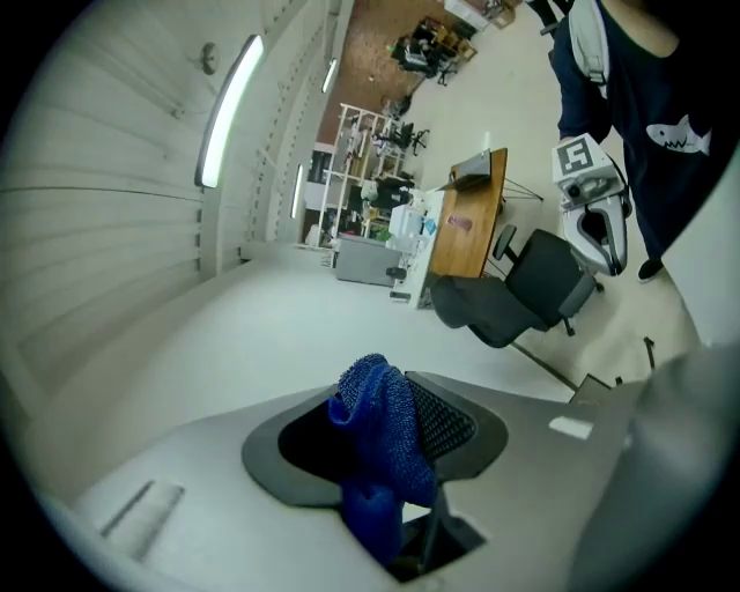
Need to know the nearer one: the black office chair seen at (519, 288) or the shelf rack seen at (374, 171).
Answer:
the black office chair
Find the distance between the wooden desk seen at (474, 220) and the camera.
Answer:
about 110.8 centimetres
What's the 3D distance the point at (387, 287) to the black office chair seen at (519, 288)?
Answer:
about 152.0 centimetres
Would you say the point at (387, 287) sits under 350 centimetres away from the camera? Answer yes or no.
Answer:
yes
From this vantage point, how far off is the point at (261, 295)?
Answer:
about 128.4 centimetres
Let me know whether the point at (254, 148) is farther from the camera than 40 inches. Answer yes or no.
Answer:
yes
